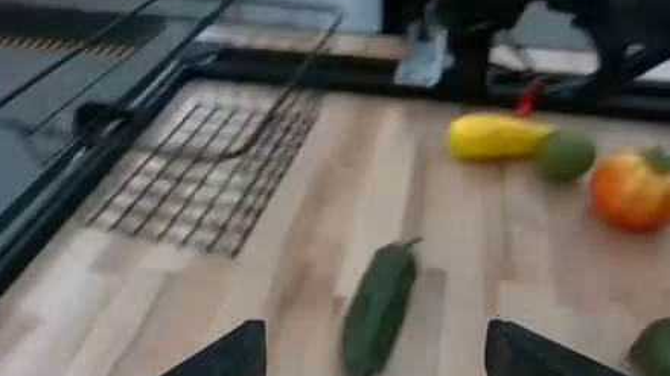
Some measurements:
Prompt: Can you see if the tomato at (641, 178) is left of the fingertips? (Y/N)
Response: N

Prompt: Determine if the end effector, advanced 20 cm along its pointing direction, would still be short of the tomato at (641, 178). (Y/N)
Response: Y

